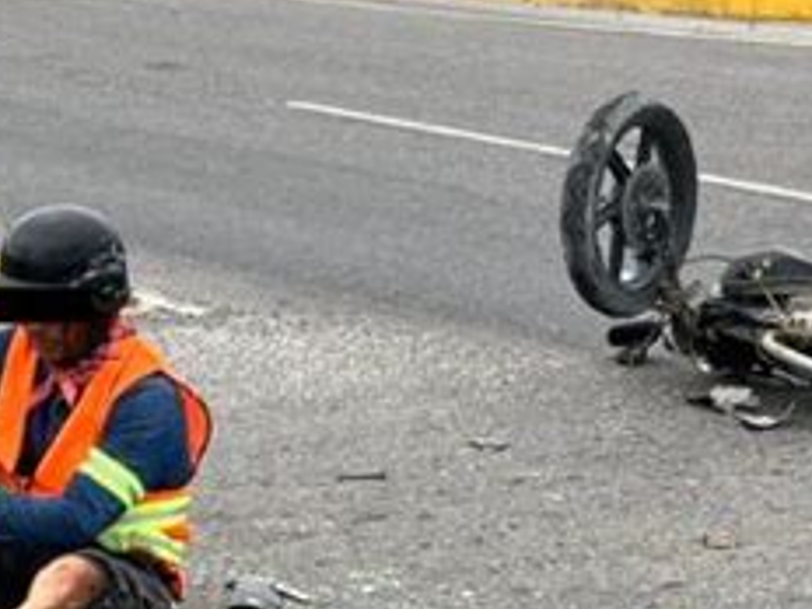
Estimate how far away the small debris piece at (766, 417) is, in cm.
675.0
